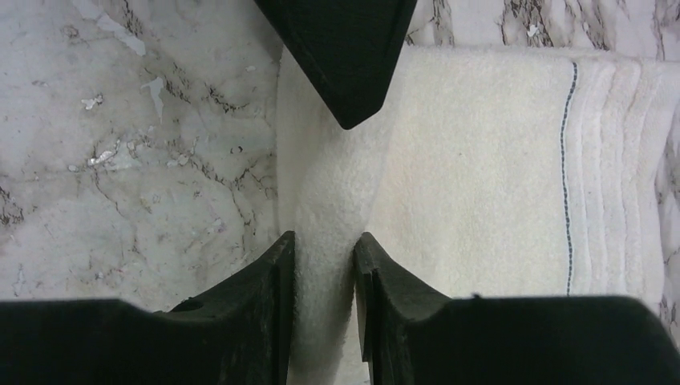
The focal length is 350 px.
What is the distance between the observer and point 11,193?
141 millimetres

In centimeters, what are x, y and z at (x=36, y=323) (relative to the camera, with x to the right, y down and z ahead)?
(-2.9, 1.2, 3.2)

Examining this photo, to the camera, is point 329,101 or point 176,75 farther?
point 176,75

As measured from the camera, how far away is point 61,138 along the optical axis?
146 mm

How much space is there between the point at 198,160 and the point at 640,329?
163 millimetres

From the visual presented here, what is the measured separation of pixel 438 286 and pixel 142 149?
16.0 cm

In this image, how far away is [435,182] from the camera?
0.183 metres

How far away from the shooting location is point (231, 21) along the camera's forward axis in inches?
6.54

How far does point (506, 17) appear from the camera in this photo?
0.214m

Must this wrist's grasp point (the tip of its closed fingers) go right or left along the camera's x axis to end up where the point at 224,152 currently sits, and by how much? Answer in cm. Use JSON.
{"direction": "left", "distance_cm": 5.0}

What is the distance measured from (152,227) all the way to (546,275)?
0.218m

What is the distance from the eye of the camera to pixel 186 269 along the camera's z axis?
0.160 m

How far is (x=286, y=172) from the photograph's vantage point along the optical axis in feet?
0.543

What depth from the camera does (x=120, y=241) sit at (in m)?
0.152

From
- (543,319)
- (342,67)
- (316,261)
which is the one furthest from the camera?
(316,261)

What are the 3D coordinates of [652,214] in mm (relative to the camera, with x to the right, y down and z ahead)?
(209, 13, 232)

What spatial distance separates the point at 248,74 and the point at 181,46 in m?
0.032

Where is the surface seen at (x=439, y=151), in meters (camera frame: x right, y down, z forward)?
(0.051, -0.023, 0.183)

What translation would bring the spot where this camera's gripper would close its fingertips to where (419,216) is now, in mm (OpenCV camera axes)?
(47, -7, 32)

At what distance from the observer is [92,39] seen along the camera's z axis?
14.9 cm

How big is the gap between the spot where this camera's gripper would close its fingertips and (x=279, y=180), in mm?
42

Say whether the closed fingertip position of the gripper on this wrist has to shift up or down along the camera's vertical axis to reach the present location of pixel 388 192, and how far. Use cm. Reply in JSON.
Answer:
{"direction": "up", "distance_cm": 1.9}

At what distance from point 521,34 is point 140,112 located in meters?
0.223

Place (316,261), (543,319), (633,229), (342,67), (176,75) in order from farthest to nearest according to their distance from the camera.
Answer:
(633,229) → (176,75) → (316,261) → (342,67) → (543,319)

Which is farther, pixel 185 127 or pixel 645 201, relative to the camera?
pixel 645 201

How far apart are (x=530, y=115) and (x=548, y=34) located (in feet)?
0.221

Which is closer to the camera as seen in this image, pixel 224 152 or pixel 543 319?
pixel 543 319
